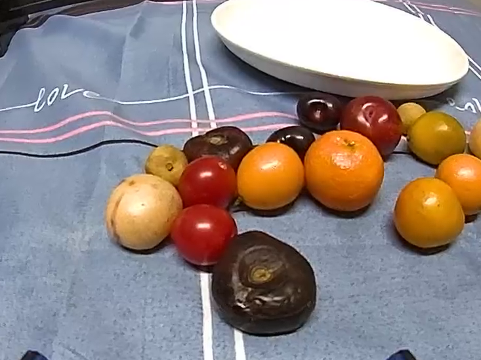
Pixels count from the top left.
How wide does the pale tan round fruit at column 144, row 204 measure? Roughly is fine. Answer: About 4 cm
How wide does the red tomato at column 203, row 231 measure? Roughly is fine. Answer: About 3 cm
which of the dark purple fruit at column 294, row 136 and the pale tan round fruit at column 144, row 204 does the camera see from farther away Answer: The dark purple fruit
What's the straight distance from the pale tan round fruit at column 144, row 204 over to the white plate at column 323, row 42? Roughly is fine. Answer: About 30 cm
